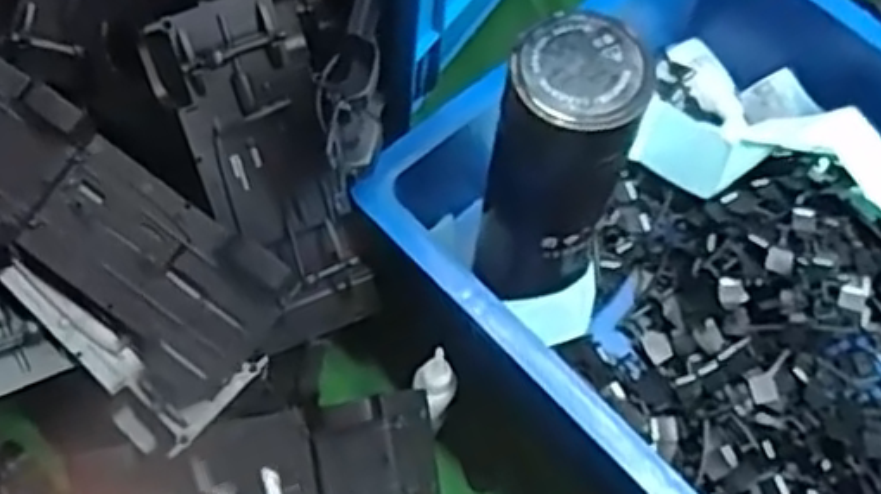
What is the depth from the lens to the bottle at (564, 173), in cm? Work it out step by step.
Edges: (606, 15), (500, 298)
Actual span parallel to the image plane ≈ 15.5 cm
Span in the image = sqrt((606 - 500)^2 + (298 - 15)^2) = 302 px
Focal length ≈ 1000 px
Distance from the camera = focal length * actual span / span in the image = 1000 * 15.5 / 302 = 51.3 cm
